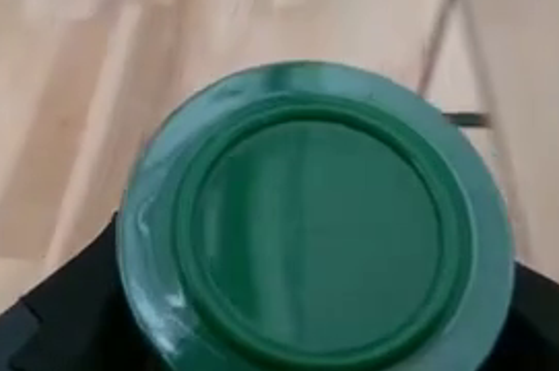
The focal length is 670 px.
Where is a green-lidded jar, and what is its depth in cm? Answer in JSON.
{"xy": [310, 246], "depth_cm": 7.2}
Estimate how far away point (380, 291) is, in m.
0.070
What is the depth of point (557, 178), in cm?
27.8
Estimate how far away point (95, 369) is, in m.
0.068
